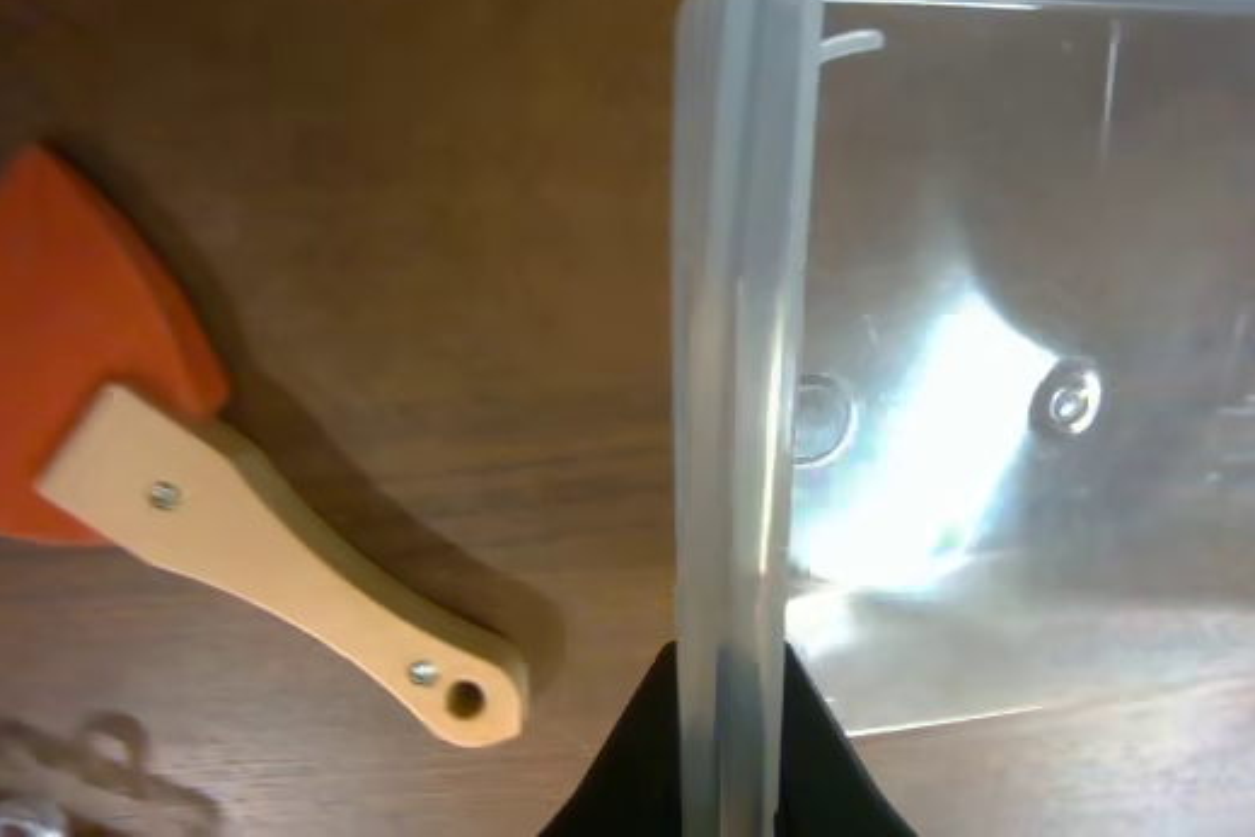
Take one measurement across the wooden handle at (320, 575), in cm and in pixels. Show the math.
Real span ≈ 12.6 cm
Edge pixels: (77, 429), (525, 698)
Span in the image = √((525 − 77)² + (698 − 429)²) = 523 px
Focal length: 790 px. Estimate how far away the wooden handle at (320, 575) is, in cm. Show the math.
Depth = focal length × real span / span in the image = 790 × 12.6 / 523 = 19.0 cm
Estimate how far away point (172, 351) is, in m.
0.189
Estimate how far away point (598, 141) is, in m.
0.198
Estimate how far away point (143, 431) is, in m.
0.187
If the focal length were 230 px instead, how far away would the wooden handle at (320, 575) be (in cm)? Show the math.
Depth = focal length × real span / span in the image = 230 × 12.6 / 523 = 5.5 cm
